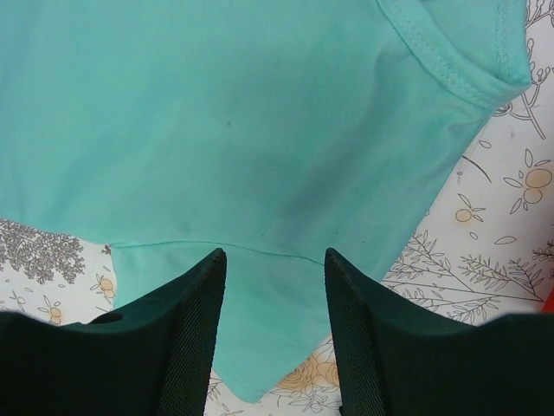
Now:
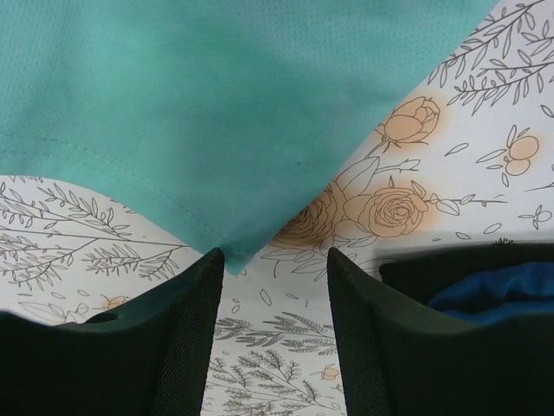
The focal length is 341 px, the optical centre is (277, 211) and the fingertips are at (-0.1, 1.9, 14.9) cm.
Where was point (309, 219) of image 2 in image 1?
[298, 373]
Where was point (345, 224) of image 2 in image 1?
[319, 378]
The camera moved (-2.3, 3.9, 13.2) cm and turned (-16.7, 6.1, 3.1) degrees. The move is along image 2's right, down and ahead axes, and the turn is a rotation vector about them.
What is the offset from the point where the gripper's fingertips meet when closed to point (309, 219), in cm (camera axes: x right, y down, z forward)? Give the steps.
Match in image 1: (298, 373)
Lens distortion: small
Corrected for the turn = (298, 373) rotated by (16.7, -6.1, -3.1) degrees = (267, 263)
Disparity in y = 263 − 219 = 44 px
Pixels from centre = 263 − 211 = 52 px
Depth = (focal length × move down − pixels from centre × move ahead) ÷ disparity = (341 × 3.9 − 52 × 13.2) ÷ 44 = (1329.9 − 686.4) ÷ 44 = 643.5 ÷ 44 = 14.6 cm
Right of the camera = (x − centre x) × depth ÷ focal length = (309 − 277) × 14.6 ÷ 341 = 1.4 cm
Down from the camera = (y − centre y) × depth ÷ focal length = (219 − 211) × 14.6 ÷ 341 = 0.3 cm
Offset = (right, down, depth) − fingertips = (1.4, 0.3, 14.6) − (-0.1, 1.9, 14.9) = (1.5, -1.6, -0.3) cm
Is that point where the fingertips would close? maybe
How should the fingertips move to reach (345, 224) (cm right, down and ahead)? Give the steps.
Match in image 1: (319, 378)
Lens distortion: small
Corrected for the turn = (319, 378) rotated by (16.7, -6.1, -3.1) degrees = (286, 265)
Disparity in x = 286 − 345 = -59 px
Pixels from centre = 286 − 277 = 9 px
Depth = (focal length × move right − pixels from centre × move ahead) ÷ disparity = (341 × (-2.3) − 9 × 13.2) ÷ (-59) = (-784.3 − 118.8) ÷ (-59) = -903.1 ÷ (-59) = 15.3 cm
Right of the camera = (x − centre x) × depth ÷ focal length = (345 − 277) × 15.3 ÷ 341 = 3.1 cm
Down from the camera = (y − centre y) × depth ÷ focal length = (224 − 211) × 15.3 ÷ 341 = 0.6 cm
Offset = (right, down, depth) − fingertips = (3.1, 0.6, 15.3) − (-0.1, 1.9, 14.9) = (3.2, -1.3, 0.4) cm
Is that point where the fingertips would close? maybe
